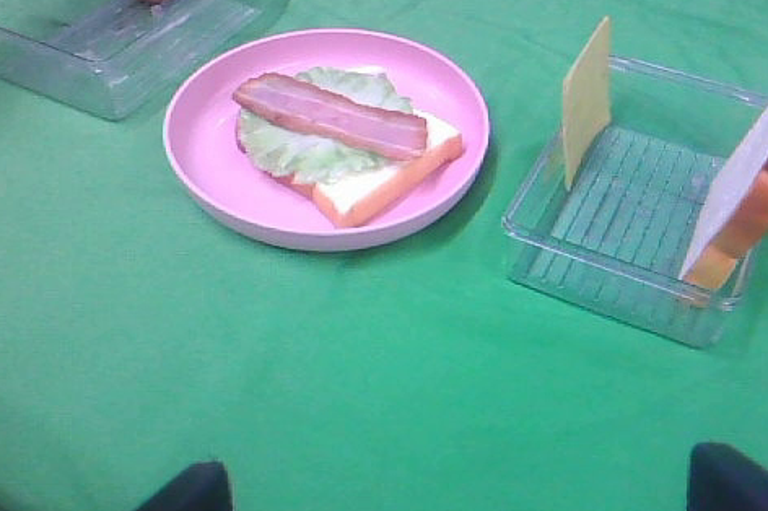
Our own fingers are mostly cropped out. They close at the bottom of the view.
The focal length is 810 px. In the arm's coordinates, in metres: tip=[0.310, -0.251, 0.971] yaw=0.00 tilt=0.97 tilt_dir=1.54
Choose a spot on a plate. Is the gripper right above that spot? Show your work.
Plate: pixel (244, 197)
Spot straight below the gripper: below the picture
Offset right in the picture ~ -0.108 m
Offset up in the picture ~ 0.297 m
Picture right, in the arm's axes = (cos(yaw), sin(yaw)) = (cos(0.00), sin(0.00)) = (1.000, 0.000)
Picture up, in the arm's axes = (-sin(yaw), cos(yaw)) = (0.000, 1.000)
Move = offset right * picture right + offset up * picture up = -0.108 * (1.000, 0.000) + 0.297 * (0.000, 1.000) = (-0.108, 0.297) m
Goal = tip + move = (0.310, -0.251) + (-0.108, 0.297) = (0.202, 0.046) m
Length of the move = sqrt((-0.108)**2 + 0.297**2) = 0.316 m
Lined up (within 0.02 m)? 0.316 >= 0.02, so no
